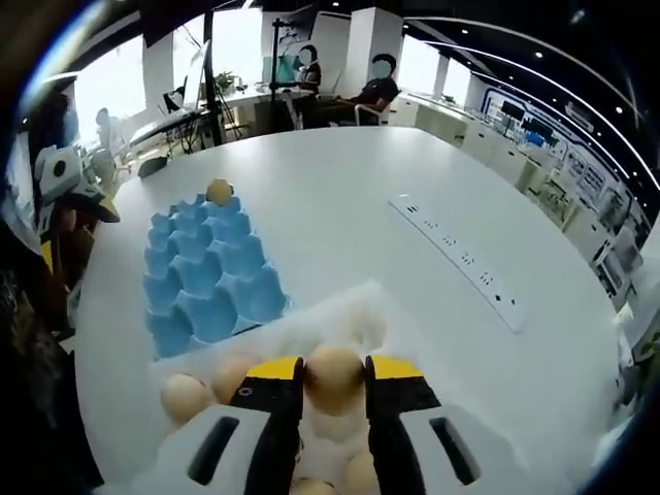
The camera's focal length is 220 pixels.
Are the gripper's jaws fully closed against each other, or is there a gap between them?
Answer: The jaws are partly open, with an egg in the gap between them.
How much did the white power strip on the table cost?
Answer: The photo can't show what the power strip cost, so I can't tell.
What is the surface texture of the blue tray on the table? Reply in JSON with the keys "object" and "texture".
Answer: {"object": "blue tray", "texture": "bumpy, with rows of cup-shaped hollows and raised peaks"}
Guess how far the egg seen at (333, 375) is from the lens. Measure in cm.
Answer: about 9.9 cm
